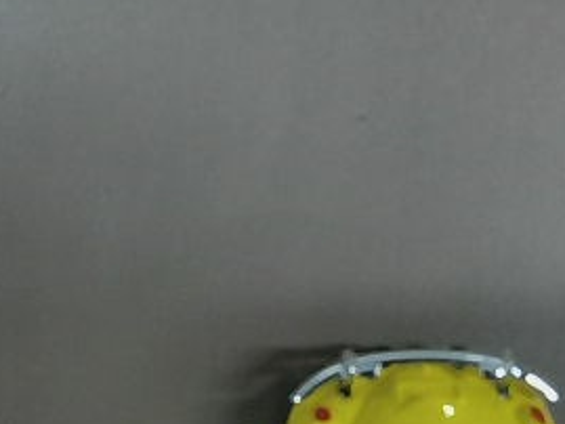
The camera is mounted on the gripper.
i need the depth for the point at (120, 156) Answer: around 0.160 metres
Report the depth value at the point at (372, 185). Answer: around 0.161 metres
Along the viewing direction, how far away is the point at (496, 38)? Answer: around 0.160 metres
Tell me the distance from the camera to the point at (414, 118). Answer: around 0.161 metres
Guess how far the point at (528, 200) is from the lens. Answer: around 0.162 metres
Work out how far the point at (528, 200) is from the point at (280, 208). Answer: around 0.041 metres
depth from camera for the point at (280, 208) Answer: around 0.161 metres
